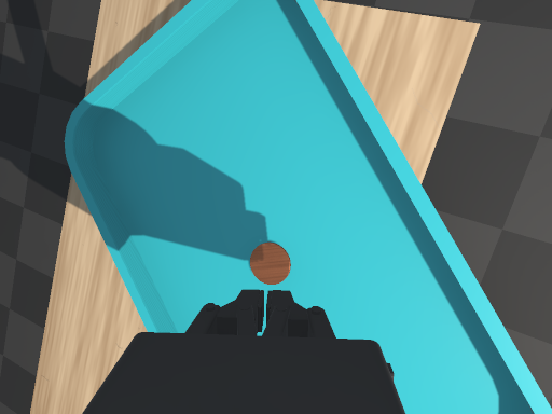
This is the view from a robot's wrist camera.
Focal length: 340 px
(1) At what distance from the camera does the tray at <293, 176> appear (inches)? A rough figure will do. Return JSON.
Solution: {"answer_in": 8}
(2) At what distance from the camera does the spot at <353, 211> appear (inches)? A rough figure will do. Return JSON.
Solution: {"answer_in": 7}
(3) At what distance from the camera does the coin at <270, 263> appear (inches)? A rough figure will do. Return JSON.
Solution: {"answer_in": 8}
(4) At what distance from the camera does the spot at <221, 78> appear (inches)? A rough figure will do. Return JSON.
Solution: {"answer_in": 8}
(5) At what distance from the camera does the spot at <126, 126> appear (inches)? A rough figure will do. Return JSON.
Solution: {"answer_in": 9}
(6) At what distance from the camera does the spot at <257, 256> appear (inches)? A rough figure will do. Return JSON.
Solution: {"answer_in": 8}
